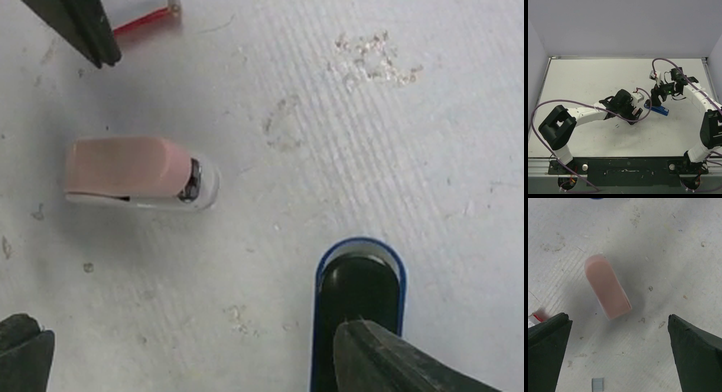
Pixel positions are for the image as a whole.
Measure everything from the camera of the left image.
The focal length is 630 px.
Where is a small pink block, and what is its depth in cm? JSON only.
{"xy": [136, 175], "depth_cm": 24.5}
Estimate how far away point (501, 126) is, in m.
0.256
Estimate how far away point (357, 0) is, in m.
0.273
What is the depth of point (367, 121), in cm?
26.9
